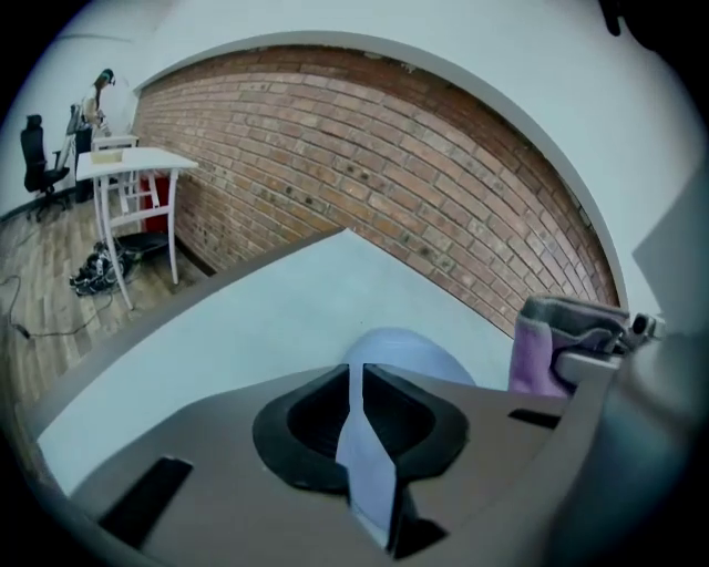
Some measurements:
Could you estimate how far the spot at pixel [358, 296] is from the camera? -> about 0.325 meters
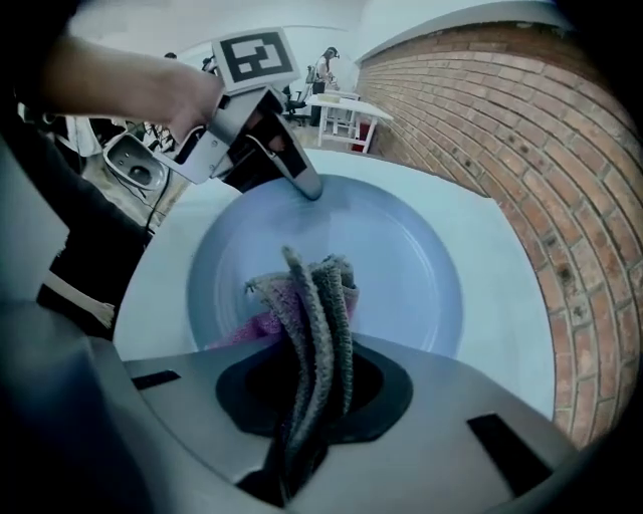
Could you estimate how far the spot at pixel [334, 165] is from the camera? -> about 0.265 meters
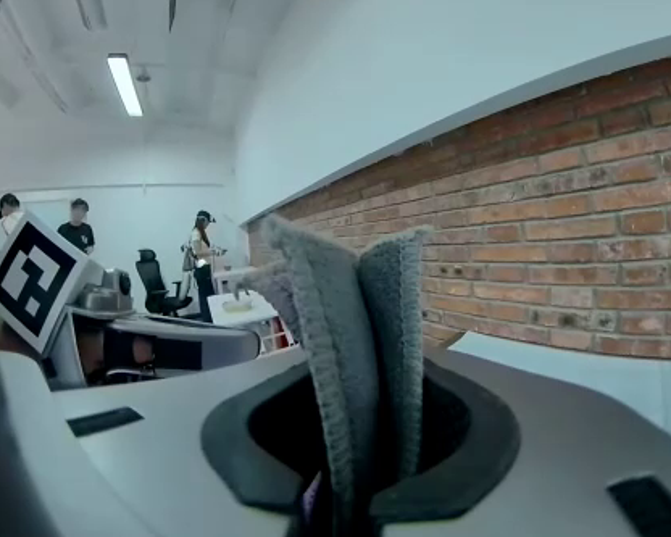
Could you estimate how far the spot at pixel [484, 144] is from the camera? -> about 0.573 meters
